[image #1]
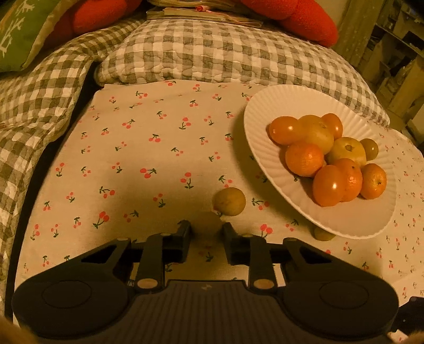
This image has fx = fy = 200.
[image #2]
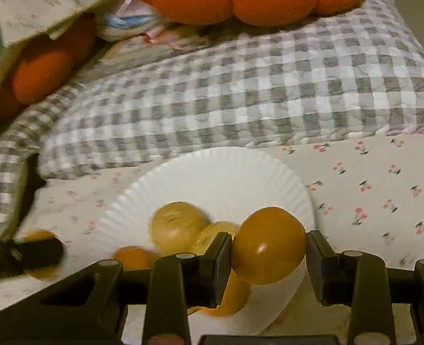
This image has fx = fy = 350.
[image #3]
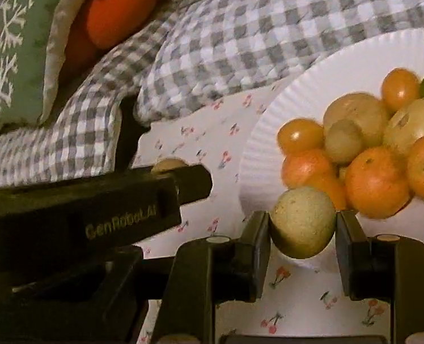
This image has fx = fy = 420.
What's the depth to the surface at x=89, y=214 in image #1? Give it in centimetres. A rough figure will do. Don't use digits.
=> sixteen centimetres
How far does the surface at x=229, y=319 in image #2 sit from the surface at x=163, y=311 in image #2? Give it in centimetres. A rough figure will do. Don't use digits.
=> seventeen centimetres
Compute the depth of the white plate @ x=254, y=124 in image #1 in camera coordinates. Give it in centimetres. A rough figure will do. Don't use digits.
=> eighteen centimetres
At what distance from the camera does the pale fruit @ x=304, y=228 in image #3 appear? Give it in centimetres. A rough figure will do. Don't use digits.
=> thirteen centimetres
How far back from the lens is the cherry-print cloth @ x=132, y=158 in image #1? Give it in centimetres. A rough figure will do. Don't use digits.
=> twenty centimetres
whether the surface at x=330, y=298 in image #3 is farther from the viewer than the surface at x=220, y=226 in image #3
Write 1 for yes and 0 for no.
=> 0
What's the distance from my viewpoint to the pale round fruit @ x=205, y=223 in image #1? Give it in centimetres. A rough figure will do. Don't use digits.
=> fifteen centimetres
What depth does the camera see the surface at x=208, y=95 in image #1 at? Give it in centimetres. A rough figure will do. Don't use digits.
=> twenty-four centimetres
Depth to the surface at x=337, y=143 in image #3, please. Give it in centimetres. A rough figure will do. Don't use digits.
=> twenty-five centimetres
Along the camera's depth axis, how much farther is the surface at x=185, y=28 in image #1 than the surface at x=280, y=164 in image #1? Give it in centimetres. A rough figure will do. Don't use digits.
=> eight centimetres
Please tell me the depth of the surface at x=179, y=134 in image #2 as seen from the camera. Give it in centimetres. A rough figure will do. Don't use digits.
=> forty centimetres
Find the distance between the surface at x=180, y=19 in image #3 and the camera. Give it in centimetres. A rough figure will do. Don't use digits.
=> fifty-four centimetres
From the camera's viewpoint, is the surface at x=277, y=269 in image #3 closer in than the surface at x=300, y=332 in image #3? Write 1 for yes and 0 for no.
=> 0
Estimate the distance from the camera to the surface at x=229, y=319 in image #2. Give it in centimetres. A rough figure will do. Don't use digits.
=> twenty-three centimetres
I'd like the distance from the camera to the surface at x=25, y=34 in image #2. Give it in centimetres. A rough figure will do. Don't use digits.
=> fifty-one centimetres
